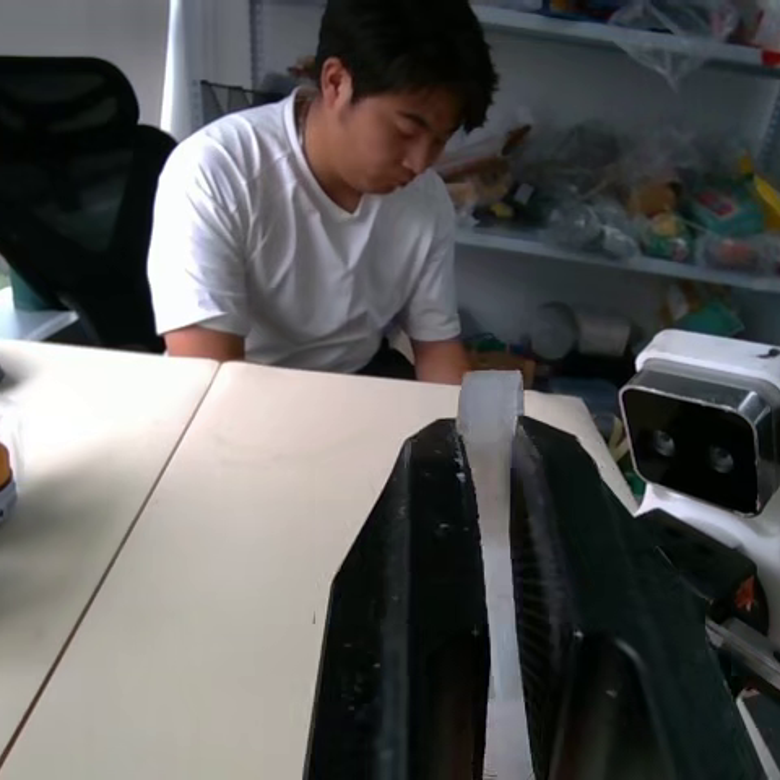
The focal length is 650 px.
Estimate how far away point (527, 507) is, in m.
0.075
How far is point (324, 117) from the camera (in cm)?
80.2
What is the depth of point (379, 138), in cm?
77.9
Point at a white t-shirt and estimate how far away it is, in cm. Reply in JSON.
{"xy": [259, 259], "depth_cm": 85.6}
